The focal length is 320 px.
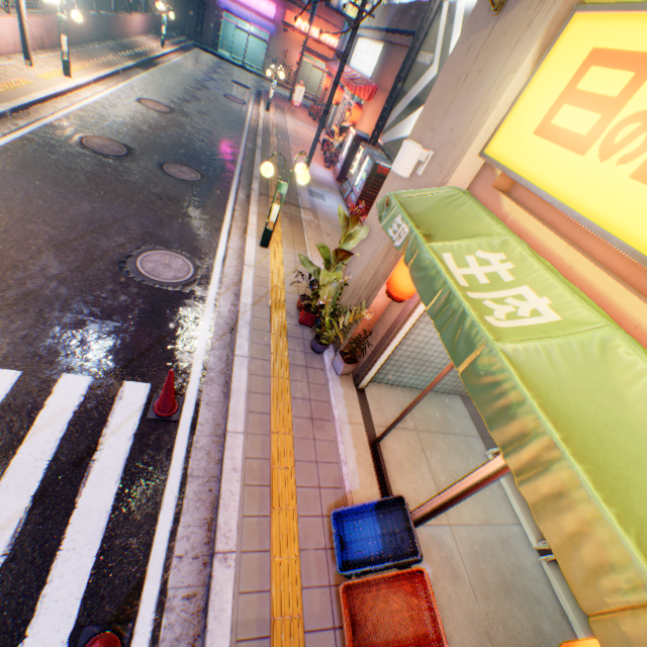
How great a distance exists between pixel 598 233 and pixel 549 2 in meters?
2.57

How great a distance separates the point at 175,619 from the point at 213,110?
63.4 ft

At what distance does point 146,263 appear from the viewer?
254 inches

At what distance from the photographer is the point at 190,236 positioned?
7711 millimetres

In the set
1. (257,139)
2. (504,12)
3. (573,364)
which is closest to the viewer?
(573,364)

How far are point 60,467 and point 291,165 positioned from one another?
44.4 feet

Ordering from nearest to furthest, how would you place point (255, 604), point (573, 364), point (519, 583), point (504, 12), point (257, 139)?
1. point (573, 364)
2. point (255, 604)
3. point (504, 12)
4. point (519, 583)
5. point (257, 139)

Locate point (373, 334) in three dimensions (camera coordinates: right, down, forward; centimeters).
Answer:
(87, 19, 566)

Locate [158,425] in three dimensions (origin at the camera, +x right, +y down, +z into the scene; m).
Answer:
(-2.20, 1.35, 4.31)

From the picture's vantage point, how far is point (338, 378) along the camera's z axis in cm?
591

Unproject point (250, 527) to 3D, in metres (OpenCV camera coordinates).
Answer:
(-0.84, 2.32, 3.69)

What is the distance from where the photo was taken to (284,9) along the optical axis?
28.8 m

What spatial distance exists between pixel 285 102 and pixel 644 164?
91.8 feet

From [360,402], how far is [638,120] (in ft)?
15.4

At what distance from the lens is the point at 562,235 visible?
10.3 feet

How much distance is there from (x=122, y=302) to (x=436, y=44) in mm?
11828

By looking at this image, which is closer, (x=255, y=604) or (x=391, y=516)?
(x=255, y=604)

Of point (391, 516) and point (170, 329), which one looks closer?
point (391, 516)

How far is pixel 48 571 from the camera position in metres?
3.00

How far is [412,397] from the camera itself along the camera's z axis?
20.7 ft

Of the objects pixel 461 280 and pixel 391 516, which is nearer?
pixel 461 280

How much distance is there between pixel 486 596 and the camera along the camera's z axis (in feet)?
13.6

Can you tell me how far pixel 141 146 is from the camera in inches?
400
